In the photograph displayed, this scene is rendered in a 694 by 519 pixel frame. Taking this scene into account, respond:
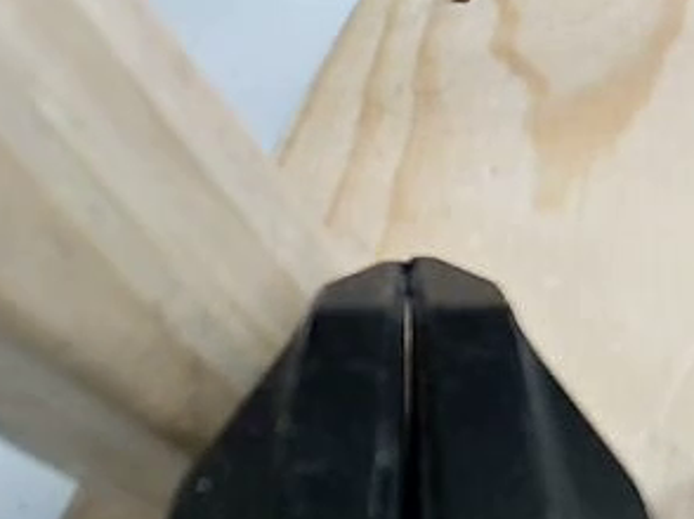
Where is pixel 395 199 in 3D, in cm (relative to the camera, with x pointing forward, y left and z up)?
(12.2, -0.8, 1.0)

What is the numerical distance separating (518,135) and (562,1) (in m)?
0.050

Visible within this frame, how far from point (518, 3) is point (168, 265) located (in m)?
0.120

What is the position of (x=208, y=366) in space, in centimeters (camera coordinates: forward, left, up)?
(7.9, 1.5, -1.2)

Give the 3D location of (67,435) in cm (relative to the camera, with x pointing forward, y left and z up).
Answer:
(7.6, 2.9, -1.8)

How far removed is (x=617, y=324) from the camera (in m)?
0.095

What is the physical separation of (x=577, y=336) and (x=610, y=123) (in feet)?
0.160

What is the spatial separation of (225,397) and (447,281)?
2.8 centimetres

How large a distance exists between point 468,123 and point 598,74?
0.092 ft

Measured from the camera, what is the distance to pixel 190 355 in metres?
0.077

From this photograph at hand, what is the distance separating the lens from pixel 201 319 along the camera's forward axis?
3.08 inches

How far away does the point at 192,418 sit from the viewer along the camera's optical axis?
0.257ft

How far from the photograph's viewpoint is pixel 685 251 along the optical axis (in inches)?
3.99

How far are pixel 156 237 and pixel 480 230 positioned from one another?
56 millimetres

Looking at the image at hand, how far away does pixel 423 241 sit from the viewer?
0.113m

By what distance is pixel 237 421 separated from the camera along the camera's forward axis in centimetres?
6.8

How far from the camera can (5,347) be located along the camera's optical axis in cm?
6.8

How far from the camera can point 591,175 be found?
0.117m
